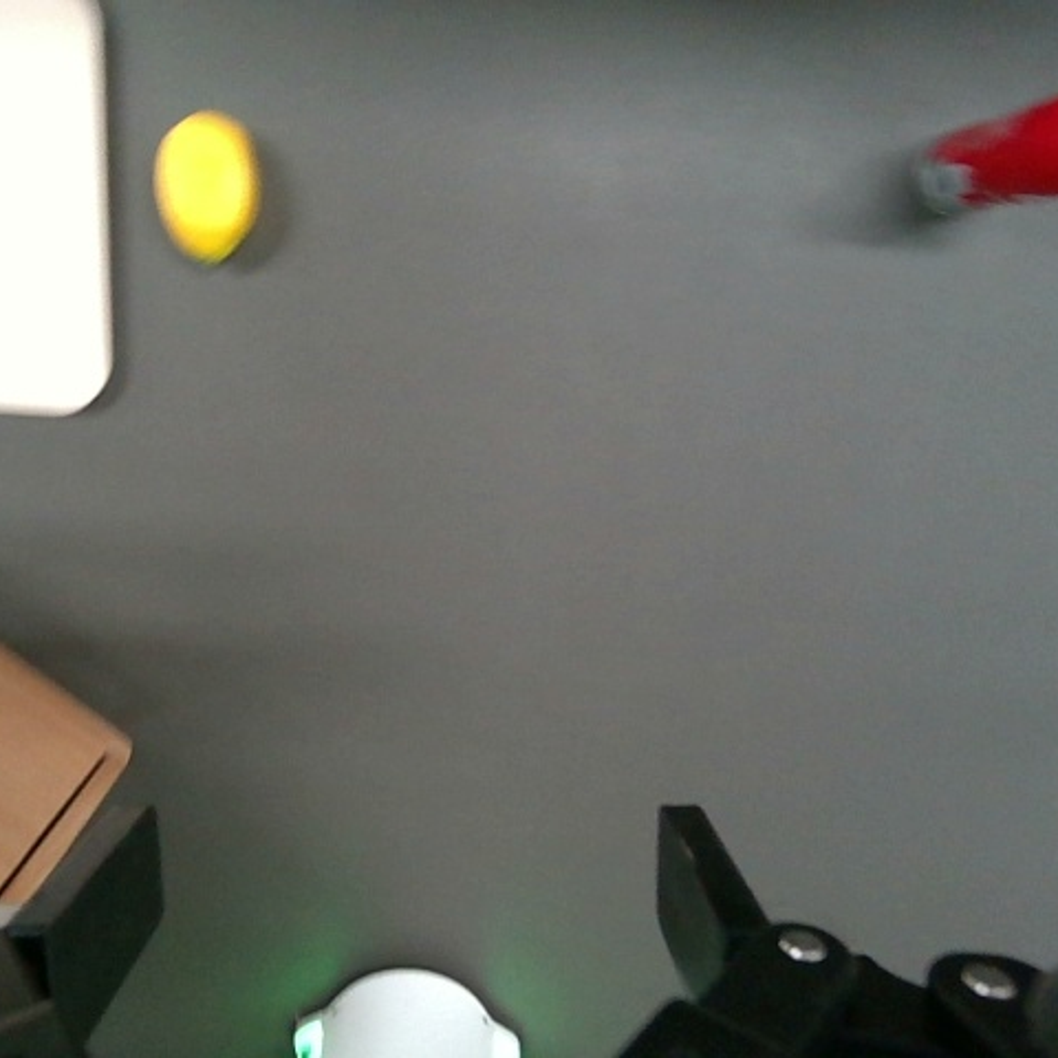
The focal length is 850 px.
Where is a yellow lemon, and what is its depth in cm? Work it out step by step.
Pixel: (206, 166)
Edge pixels: (207, 111), (207, 261)
Span in the image = 261 - 111 = 150 px
Physical span ≈ 8.7 cm
Distance from the camera = focal length × physical span / span in the image = 850 × 8.7 / 150 = 49.3 cm
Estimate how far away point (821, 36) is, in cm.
52.9
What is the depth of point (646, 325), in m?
0.57
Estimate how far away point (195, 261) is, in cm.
55.8
